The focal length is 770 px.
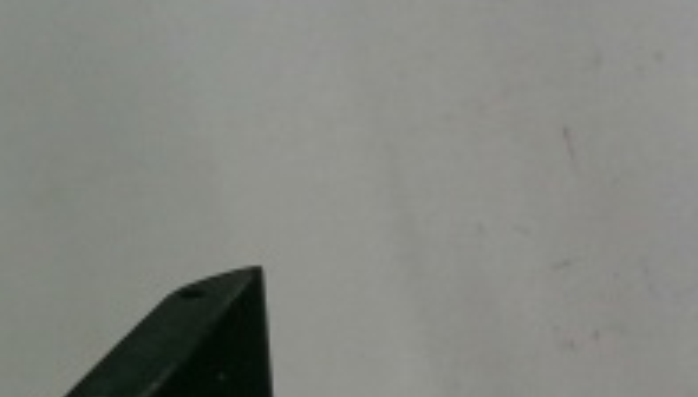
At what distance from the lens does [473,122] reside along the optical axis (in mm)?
261

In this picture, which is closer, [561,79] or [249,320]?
[249,320]

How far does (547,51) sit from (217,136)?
0.114 m

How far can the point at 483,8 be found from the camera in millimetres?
265

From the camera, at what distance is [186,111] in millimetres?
266

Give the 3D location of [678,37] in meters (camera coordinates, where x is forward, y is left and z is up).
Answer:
(0.261, -0.115, 0.057)

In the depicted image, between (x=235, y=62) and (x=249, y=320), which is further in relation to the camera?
(x=235, y=62)

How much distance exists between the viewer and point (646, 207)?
0.256 metres

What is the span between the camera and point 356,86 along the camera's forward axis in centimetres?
26.4

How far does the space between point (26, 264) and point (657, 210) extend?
0.688 ft

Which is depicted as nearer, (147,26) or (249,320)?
(249,320)

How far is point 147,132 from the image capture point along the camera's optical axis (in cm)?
26.6

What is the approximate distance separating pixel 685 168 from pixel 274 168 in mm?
141

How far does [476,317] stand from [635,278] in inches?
2.25

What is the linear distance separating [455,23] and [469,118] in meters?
0.033

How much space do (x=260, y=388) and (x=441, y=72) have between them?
0.581ft

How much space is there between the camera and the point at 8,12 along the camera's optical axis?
0.272 m

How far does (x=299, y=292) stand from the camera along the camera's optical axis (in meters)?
0.258

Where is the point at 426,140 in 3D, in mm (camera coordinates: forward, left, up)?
(262, -27, 19)

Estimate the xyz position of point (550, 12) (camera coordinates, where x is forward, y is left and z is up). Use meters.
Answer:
(0.264, -0.070, 0.064)

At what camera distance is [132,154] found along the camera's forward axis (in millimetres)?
265
